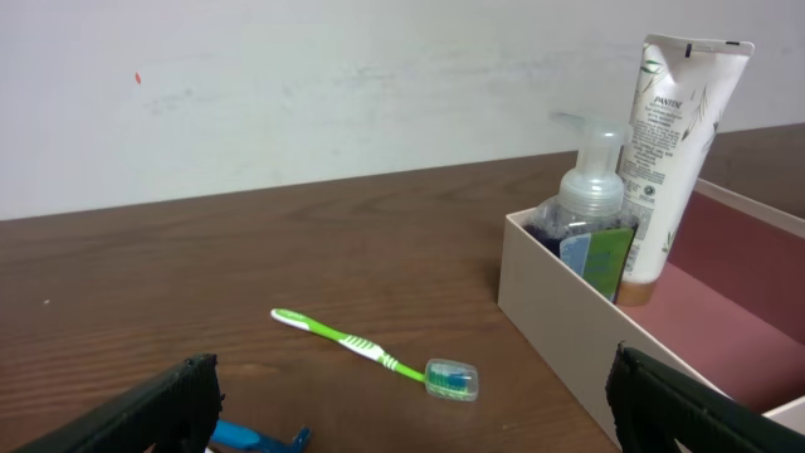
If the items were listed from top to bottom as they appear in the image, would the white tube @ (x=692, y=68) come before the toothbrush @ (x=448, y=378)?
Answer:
Yes
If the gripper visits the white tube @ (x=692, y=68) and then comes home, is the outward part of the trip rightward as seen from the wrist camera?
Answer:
Yes
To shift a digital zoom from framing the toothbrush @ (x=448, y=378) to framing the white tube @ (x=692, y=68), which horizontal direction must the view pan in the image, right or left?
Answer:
Right
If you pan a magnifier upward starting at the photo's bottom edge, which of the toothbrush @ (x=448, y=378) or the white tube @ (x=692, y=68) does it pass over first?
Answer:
The toothbrush
